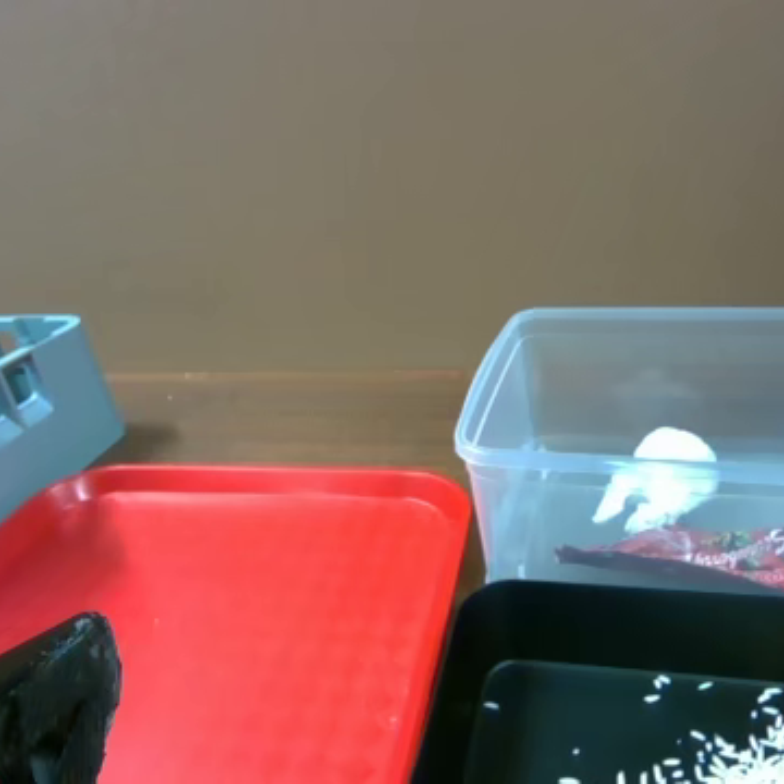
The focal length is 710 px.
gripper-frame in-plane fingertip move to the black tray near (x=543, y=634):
right: 0.04 m; down: 0.17 m
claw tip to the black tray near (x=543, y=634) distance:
0.24 m
